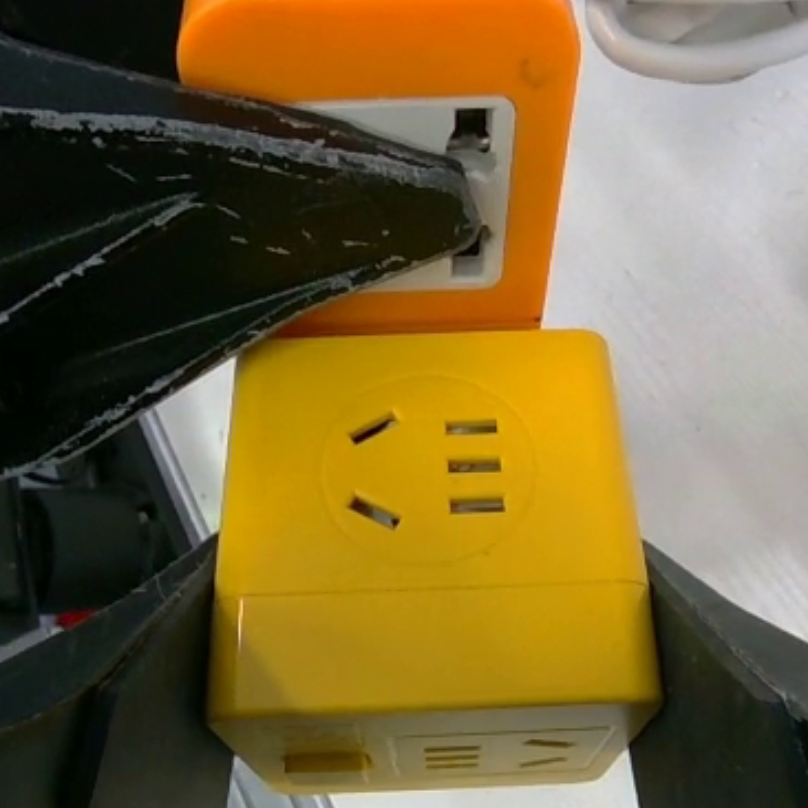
Measured across, the yellow cube plug near (433, 612) comes to 6 cm.
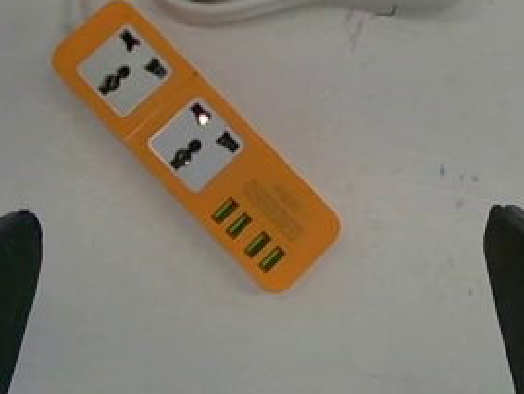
Measured across, the orange socket block near (174, 123) comes to 5 cm.
